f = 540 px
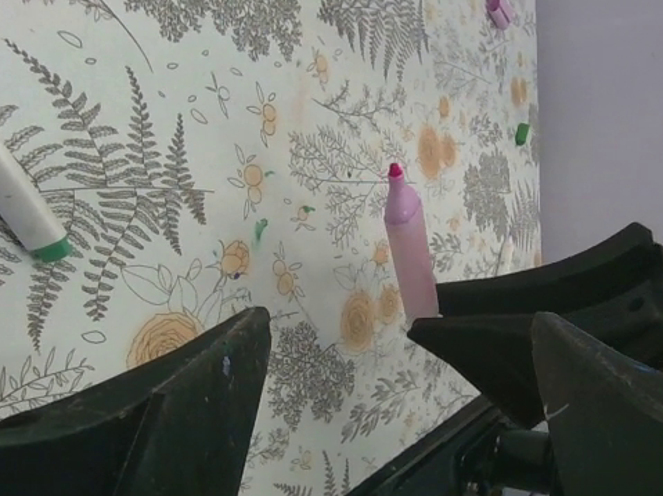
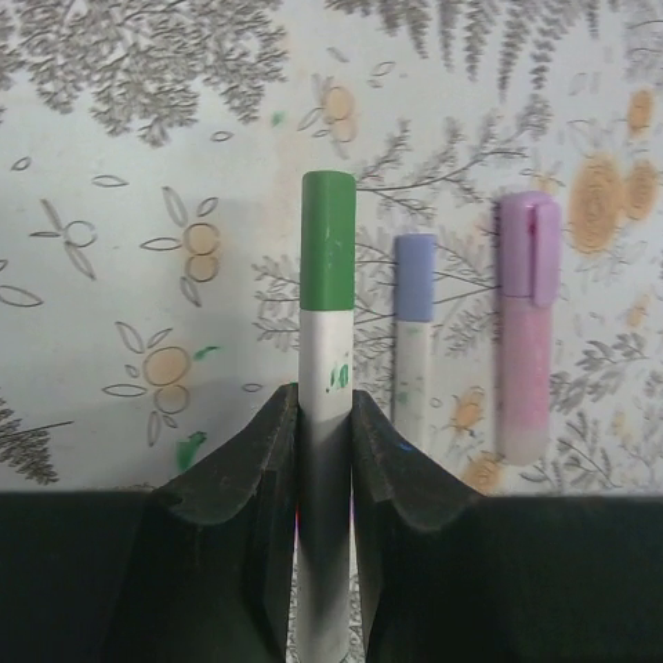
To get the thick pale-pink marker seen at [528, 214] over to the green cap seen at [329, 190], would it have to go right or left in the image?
Left.
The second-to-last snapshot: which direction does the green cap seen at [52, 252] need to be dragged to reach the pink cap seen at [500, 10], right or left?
Right.
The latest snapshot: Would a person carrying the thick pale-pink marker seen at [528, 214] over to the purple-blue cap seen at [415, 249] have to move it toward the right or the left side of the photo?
Left.
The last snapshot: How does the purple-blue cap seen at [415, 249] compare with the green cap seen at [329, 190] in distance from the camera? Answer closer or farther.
Farther.
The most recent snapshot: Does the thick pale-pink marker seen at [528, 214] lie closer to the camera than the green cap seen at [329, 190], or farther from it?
Farther.
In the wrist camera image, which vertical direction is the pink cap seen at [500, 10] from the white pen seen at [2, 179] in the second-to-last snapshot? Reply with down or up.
Up.
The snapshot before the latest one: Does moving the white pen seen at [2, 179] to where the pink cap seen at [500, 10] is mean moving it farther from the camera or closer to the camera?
Farther.
